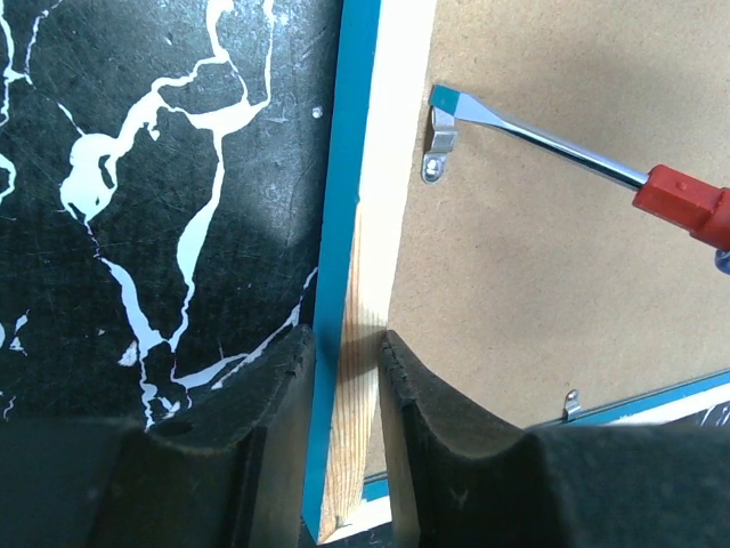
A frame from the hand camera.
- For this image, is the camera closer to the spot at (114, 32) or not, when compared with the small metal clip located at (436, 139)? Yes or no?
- yes
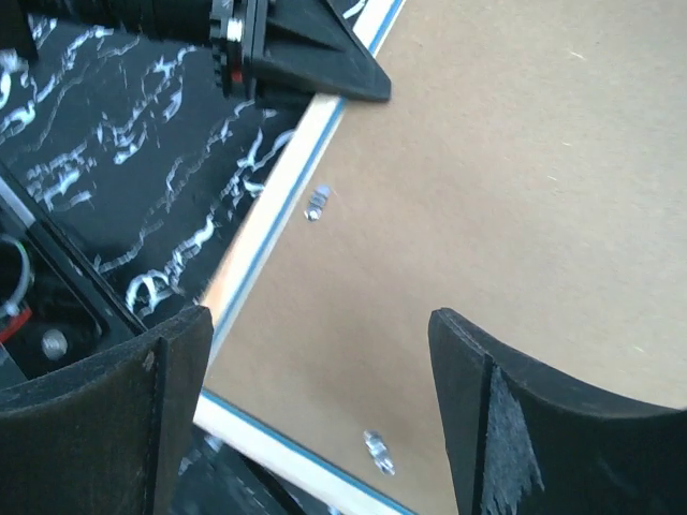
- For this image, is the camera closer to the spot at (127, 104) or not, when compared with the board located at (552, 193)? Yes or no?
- no
